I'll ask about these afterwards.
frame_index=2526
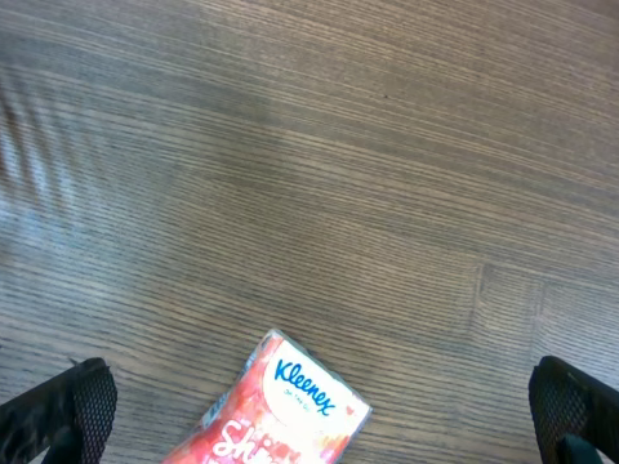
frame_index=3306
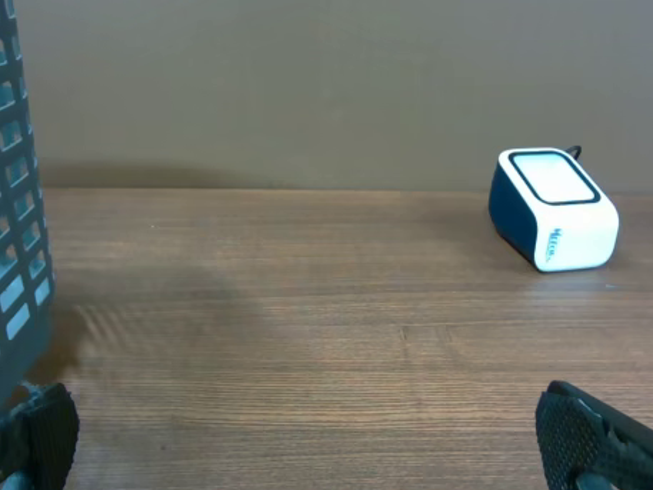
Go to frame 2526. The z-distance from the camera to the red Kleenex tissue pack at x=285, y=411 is 6 inches.
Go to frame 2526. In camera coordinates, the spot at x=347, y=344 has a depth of 8 inches.
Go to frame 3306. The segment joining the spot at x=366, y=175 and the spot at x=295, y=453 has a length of 16 inches.
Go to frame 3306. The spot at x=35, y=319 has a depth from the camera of 12 inches.
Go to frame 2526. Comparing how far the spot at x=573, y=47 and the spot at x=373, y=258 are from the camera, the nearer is the spot at x=373, y=258.
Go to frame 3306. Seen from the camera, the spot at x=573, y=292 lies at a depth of 17 inches.
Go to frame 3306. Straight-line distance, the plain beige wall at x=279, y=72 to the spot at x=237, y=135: 4 inches.
